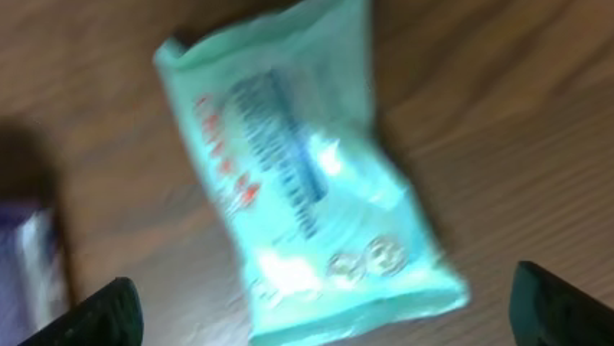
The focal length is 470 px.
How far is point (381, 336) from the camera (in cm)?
19.7
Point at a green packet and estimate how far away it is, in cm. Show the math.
Position in the image: (348, 271)
Edges: (259, 17), (363, 332)
Span in pixels = √((363 - 259)² + (332 - 17)²) = 332 px
Physical span ≈ 13.2 cm
Distance = focal length × physical span / span in pixels = 470 × 13.2 / 332 = 18.7 cm
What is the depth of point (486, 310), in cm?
19.7
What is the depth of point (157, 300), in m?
0.19
